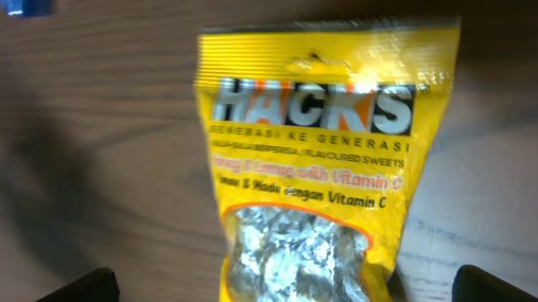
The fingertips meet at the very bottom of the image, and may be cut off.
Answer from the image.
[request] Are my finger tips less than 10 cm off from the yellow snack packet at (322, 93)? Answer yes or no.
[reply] yes
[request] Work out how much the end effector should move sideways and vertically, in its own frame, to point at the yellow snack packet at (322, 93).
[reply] 1.7 cm right / 4.0 cm up
